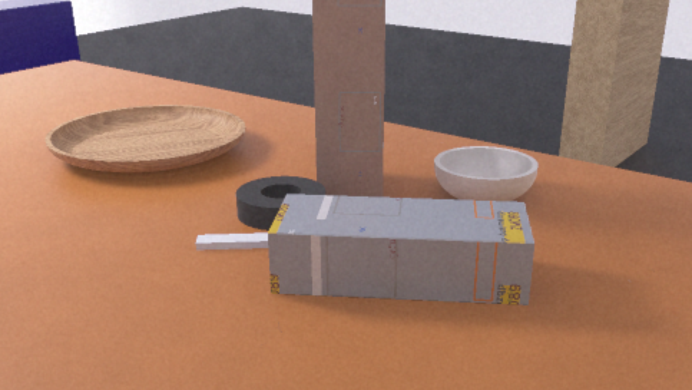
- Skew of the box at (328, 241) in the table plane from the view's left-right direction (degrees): 6
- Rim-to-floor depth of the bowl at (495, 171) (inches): 1.0
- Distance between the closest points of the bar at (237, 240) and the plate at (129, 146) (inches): 5.4
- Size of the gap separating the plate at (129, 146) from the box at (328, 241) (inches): 7.2
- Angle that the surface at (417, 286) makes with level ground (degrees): 90
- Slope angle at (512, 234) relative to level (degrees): 1
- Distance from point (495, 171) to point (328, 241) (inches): 10.0
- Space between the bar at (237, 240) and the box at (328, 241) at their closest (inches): 0.3
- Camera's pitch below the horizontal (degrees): 21
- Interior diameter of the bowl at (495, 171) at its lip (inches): 3.0
